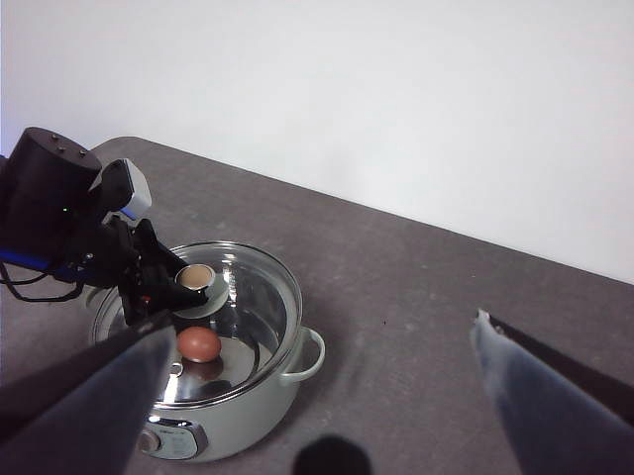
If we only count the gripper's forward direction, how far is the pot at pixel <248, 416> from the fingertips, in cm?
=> 26.4
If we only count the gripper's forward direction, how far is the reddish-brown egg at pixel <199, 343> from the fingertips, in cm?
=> 34.2
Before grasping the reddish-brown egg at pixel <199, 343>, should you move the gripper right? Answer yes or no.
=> no
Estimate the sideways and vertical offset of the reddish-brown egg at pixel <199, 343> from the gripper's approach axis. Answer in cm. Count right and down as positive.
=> -15.0, 24.5
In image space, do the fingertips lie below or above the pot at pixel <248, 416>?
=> above
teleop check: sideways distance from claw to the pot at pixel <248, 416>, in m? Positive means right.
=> -0.082
